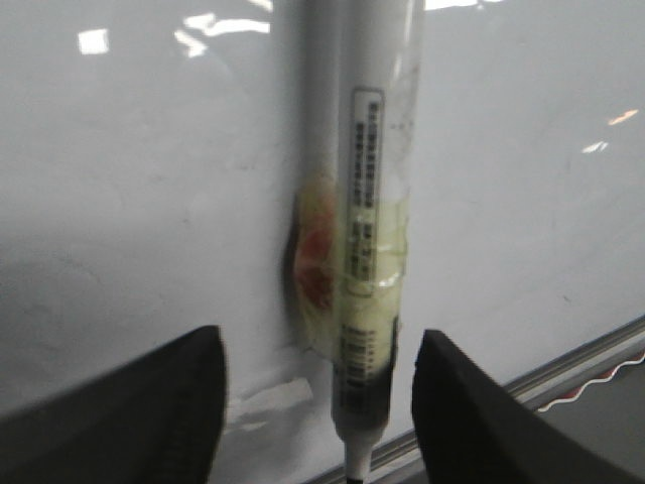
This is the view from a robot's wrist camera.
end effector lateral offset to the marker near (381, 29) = 1.1cm to the right
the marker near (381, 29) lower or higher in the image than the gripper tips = higher
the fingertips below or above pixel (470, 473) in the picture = above
